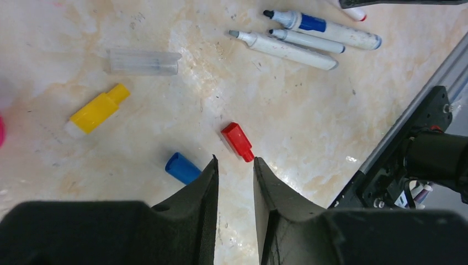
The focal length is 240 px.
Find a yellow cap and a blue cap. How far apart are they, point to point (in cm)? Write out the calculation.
Yellow cap: at (101, 107), depth ≈ 13.9 cm
Blue cap: at (181, 168), depth ≈ 16.7 cm
Offset in the image plane ≈ 5.6 cm
Depth offset = 16.7 - 13.9 = 2.8 cm
Total distance = √(offset in the image plane² + depth offset²) = √(5.6² + 2.8²) = 6.3 cm
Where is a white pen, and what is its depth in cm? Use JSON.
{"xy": [262, 43], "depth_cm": 18.2}
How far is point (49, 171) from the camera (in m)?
0.142
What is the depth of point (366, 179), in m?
0.287
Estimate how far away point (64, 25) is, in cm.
13.2
